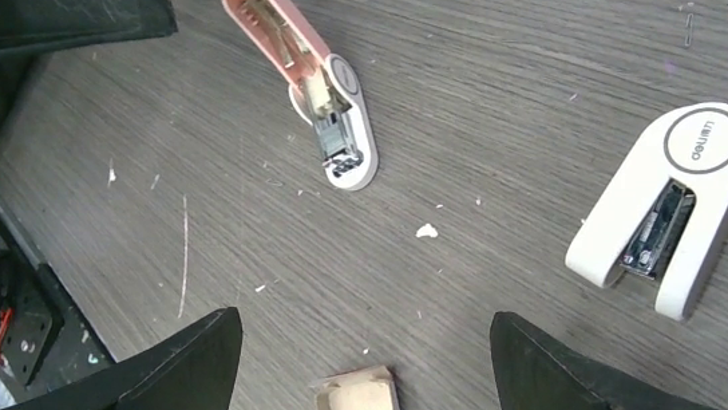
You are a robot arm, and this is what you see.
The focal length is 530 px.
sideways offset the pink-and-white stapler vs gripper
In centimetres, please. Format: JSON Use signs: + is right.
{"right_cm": -3.1}
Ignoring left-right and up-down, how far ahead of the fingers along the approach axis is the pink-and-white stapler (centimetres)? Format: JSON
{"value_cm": 15.7}
